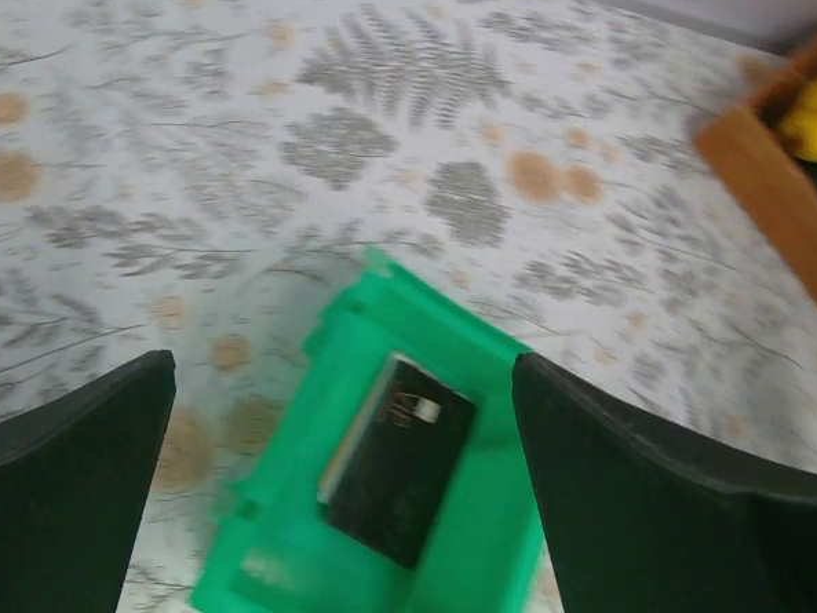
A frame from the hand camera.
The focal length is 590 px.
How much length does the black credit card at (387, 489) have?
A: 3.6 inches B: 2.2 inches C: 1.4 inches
A

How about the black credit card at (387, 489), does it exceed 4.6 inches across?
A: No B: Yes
A

